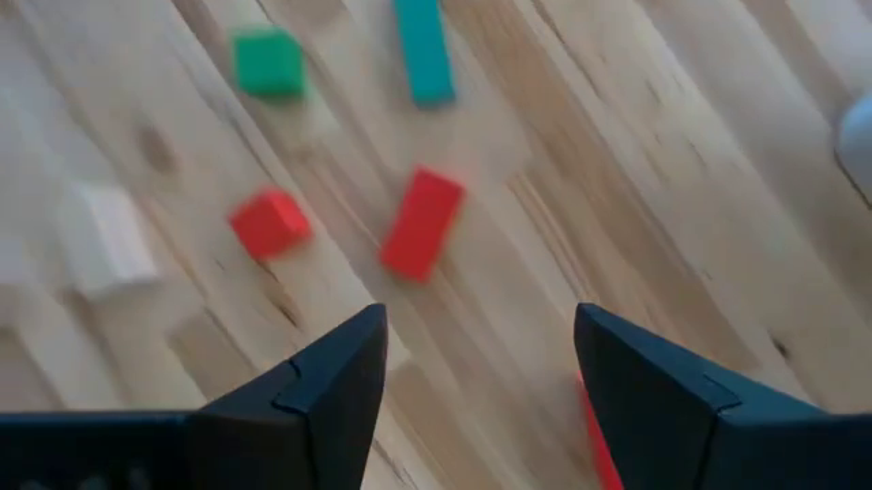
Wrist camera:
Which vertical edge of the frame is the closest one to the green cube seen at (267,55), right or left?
Left
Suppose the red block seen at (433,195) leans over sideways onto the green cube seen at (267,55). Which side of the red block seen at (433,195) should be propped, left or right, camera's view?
Left
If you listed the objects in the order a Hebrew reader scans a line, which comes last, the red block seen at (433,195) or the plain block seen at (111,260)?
The plain block
